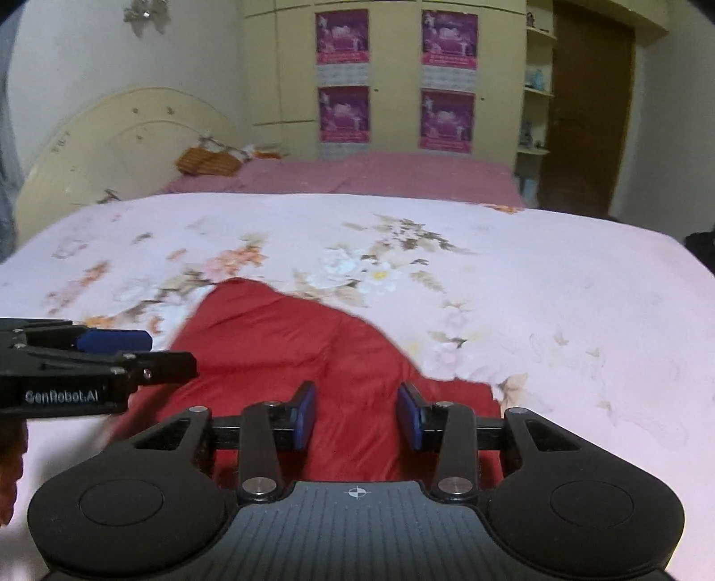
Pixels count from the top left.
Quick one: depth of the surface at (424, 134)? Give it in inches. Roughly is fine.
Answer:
79 in
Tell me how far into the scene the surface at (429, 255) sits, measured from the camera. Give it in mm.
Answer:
414 mm
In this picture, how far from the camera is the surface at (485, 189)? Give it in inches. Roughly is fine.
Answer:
51 in
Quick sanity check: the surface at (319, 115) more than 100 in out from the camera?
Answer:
nope
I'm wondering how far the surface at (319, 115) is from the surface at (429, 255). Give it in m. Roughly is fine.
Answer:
2.13 m
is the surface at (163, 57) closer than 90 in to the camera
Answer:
yep
